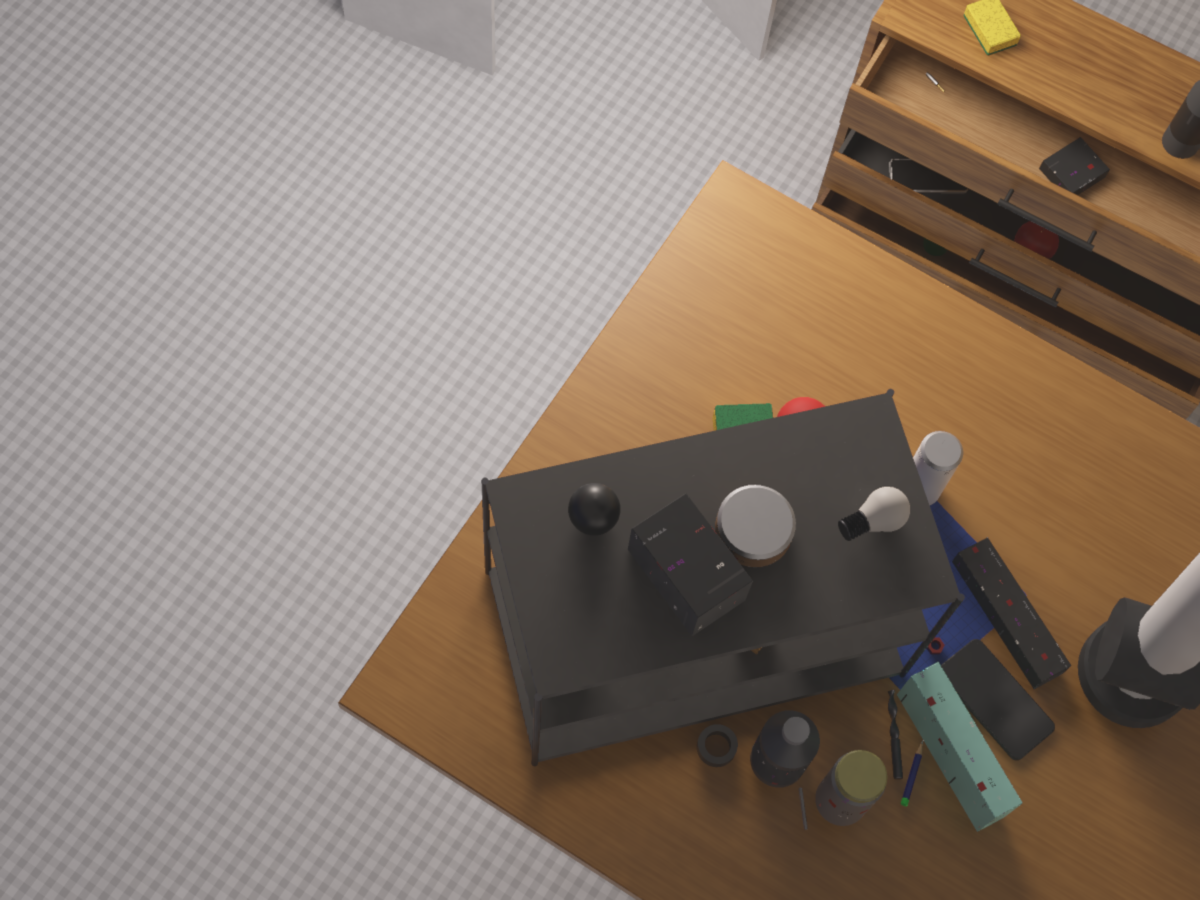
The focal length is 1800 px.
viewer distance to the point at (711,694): 2.21 meters
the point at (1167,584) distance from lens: 2.31 meters
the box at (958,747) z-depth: 2.12 meters
